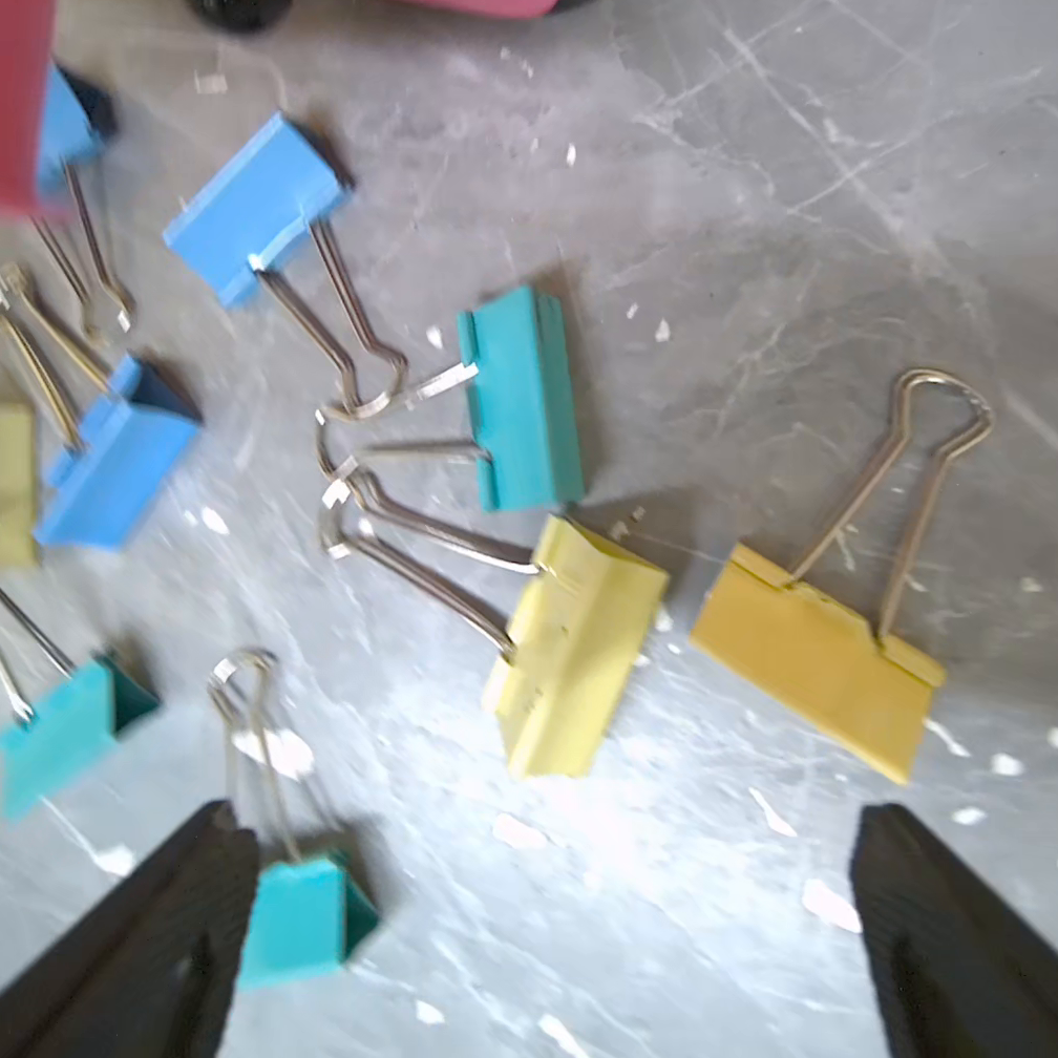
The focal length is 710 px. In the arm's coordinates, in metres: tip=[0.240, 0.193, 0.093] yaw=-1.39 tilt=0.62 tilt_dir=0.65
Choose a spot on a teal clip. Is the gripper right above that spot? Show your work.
Teal clip: pixel (302, 917)
Where the gripper would land: (650, 678)
Gap right in the image: about -0.091 m
Gap up in the image: about -0.063 m
Image right, in the arm's axes = (cos(yaw), sin(yaw)) = (cos(-1.39), sin(-1.39)) = (0.180, -0.984)
Image up, in the arm's axes = (-sin(yaw), cos(yaw)) = (0.984, 0.180)
Move = gap right * image right + gap up * image up = -0.091 * (0.180, -0.984) + (-0.063) * (0.984, 0.180) = (-0.078, 0.078) m
Target = tip + move = (0.240, 0.193) + (-0.078, 0.078) = (0.162, 0.271) m
Length of the move = sqrt((-0.078)^2 + 0.078^2) = 0.110 m
Lined up (within 0.02 m)? 0.110 >= 0.02, so no
